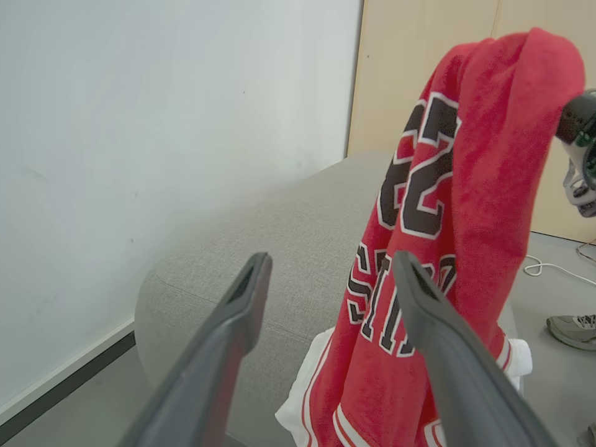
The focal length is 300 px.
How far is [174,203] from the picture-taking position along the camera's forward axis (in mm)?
758

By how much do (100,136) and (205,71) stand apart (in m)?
0.303

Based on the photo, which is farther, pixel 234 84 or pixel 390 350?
pixel 234 84

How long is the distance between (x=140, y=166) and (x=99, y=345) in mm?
388

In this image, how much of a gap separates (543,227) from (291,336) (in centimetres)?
157.0

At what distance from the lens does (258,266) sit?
0.097 m

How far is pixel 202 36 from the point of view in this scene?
2.361 ft

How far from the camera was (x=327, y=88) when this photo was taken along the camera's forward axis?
1354mm

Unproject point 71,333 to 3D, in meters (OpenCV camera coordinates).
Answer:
(-0.440, 0.214, 0.600)

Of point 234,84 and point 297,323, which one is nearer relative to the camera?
point 297,323

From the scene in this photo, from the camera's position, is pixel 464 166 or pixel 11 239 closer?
pixel 464 166

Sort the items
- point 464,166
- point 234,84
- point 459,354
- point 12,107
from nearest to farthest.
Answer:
1. point 459,354
2. point 464,166
3. point 12,107
4. point 234,84

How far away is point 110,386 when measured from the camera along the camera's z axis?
2.084 feet

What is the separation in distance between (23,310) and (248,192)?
2.069 feet

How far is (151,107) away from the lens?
2.138 ft

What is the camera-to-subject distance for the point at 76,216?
56.9 centimetres

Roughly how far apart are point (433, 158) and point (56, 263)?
64.3 cm

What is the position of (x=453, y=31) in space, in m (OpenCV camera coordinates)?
(0.672, -0.833, 1.267)

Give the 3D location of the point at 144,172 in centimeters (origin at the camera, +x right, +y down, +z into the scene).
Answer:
(-32.4, -10.7, 67.1)

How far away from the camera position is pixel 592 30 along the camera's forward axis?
3.411 ft

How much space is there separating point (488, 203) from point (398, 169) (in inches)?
2.52

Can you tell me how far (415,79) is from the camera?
142.1 centimetres

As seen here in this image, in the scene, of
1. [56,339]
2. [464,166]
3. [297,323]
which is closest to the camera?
[464,166]
